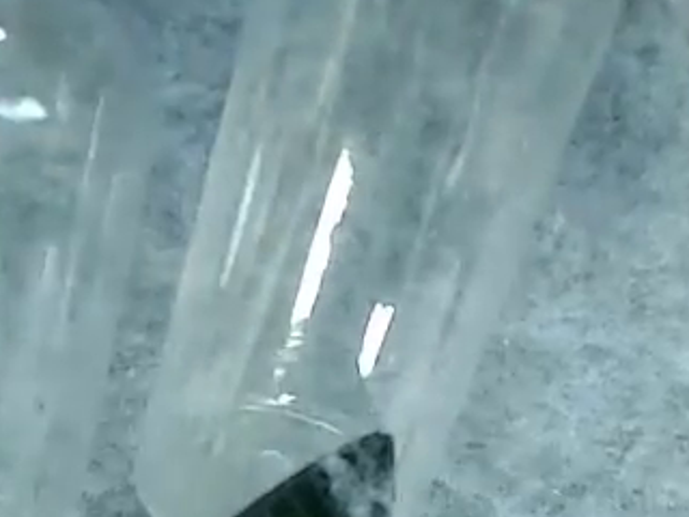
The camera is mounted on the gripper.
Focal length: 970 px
> Work out how far the spot at pixel (x=543, y=100) is from the camera's viewpoint. Report lengths in cm. Leave out the unit.
14.0
> Tell me how far into the scene the spot at pixel (x=364, y=337) sits, measured from the camera. Report lengths in cm. Leave out the unit.
15.8
> How much is the distance from the spot at pixel (x=524, y=492) to the bottle near (x=401, y=136)? Report lengths in cm. Leave out the unit.
6.6
> Compute the norm of the vector from the spot at pixel (x=364, y=337) to the spot at pixel (x=675, y=42). Report lengths in cm. Leave out the unit.
6.6
